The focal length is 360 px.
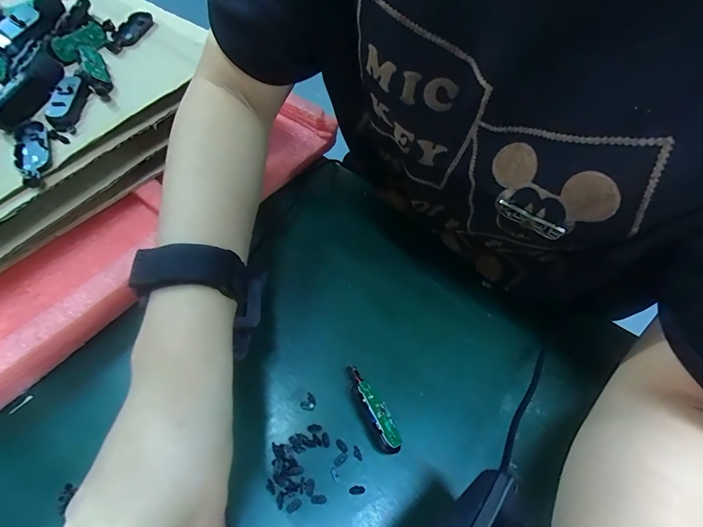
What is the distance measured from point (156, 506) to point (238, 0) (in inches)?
10.05

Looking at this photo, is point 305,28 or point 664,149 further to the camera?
point 305,28

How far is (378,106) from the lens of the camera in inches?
8.74

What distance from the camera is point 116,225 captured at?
289 mm

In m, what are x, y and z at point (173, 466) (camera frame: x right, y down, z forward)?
(-0.071, 0.082, 0.143)

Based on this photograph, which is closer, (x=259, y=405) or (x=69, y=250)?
(x=259, y=405)

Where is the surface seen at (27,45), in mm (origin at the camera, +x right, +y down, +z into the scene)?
(-246, -165, 270)

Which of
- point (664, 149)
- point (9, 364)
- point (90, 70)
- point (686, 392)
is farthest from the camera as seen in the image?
point (90, 70)

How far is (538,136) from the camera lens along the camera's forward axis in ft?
0.542

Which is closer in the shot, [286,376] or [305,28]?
[305,28]

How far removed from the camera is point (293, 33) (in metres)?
0.217

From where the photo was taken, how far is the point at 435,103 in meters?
0.193

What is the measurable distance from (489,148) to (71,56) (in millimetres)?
328

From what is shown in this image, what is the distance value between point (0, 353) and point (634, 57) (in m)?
0.342

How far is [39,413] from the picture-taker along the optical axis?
9.06 inches

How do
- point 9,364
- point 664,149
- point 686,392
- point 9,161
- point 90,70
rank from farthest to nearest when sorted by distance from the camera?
point 90,70
point 9,161
point 9,364
point 686,392
point 664,149

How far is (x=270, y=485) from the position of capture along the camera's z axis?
0.210 metres

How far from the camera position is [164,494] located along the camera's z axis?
140 mm

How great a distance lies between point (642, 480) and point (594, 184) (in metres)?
0.128

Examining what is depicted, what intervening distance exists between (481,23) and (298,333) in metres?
0.216

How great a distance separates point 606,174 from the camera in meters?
0.152

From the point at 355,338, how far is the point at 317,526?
0.118 meters

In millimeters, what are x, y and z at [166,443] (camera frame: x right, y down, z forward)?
(-75, 73, 145)
